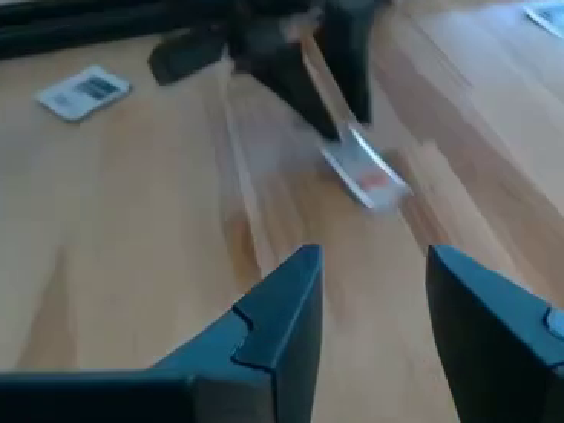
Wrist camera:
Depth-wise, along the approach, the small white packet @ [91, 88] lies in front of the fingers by 295 mm.
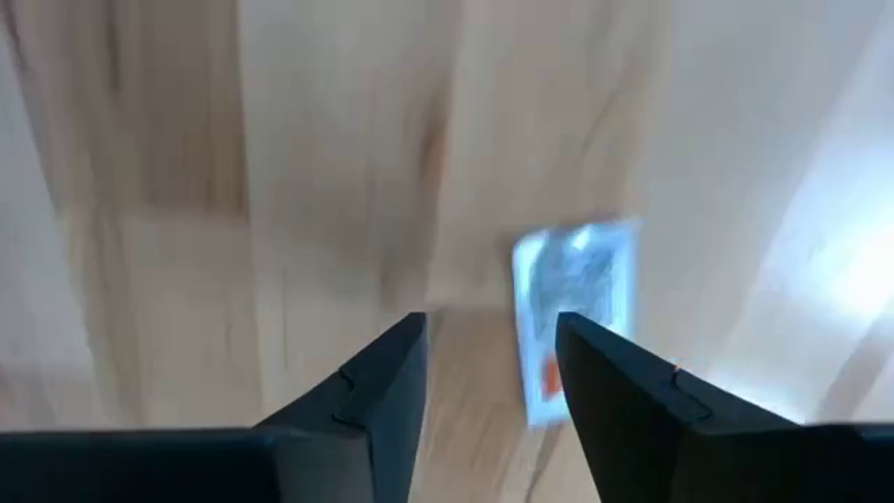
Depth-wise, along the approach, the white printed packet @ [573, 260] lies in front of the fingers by 19 mm.
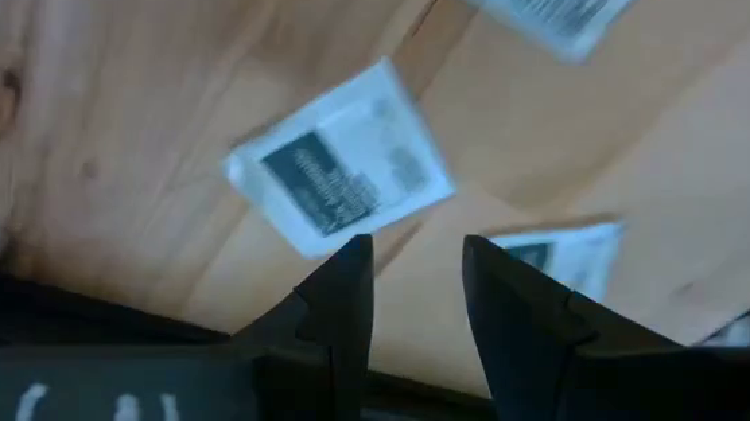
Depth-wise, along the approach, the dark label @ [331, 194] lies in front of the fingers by 31 mm.
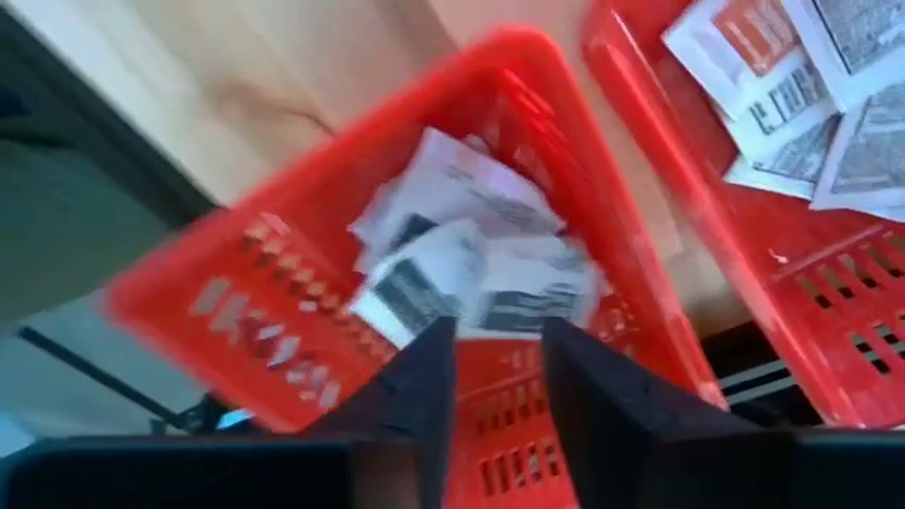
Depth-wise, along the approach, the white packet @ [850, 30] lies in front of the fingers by 29 mm.
